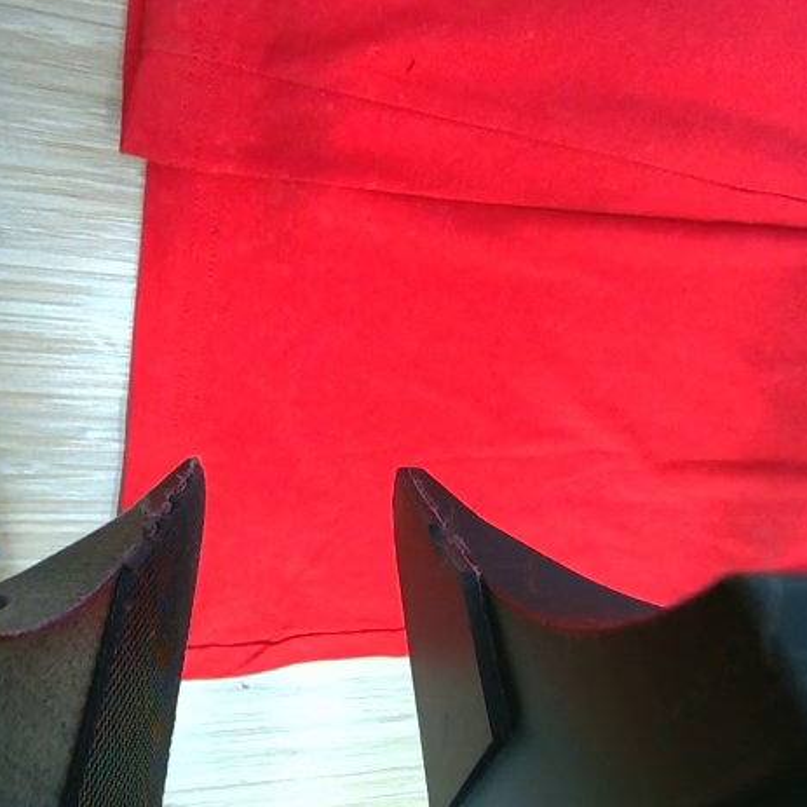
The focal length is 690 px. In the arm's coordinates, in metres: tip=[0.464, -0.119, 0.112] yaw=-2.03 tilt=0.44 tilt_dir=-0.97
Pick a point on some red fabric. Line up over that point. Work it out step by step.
Red fabric: pixel (520, 236)
Going straight down, the gripper lands at: (241, 314)
Error right in the image ≈ 0.098 m
Error up in the image ≈ 0.022 m
Image right, in the arm's axes = (cos(yaw), sin(yaw)) = (cos(-2.03), sin(-2.03)) = (-0.443, -0.896)
Image up, in the arm's axes = (-sin(yaw), cos(yaw)) = (0.896, -0.443)
Move = error right × image right + error up × image up = 0.098 × (-0.443, -0.896) + 0.022 × (0.896, -0.443) = (-0.024, -0.098) m
New position = tip + move = (0.464, -0.119) + (-0.024, -0.098) = (0.440, -0.217) m
Length of the move = √((-0.024)² + (-0.098)²) = 0.101 m
Lined up to begin with (within 0.02 m)? 0.101 ≥ 0.02, so no
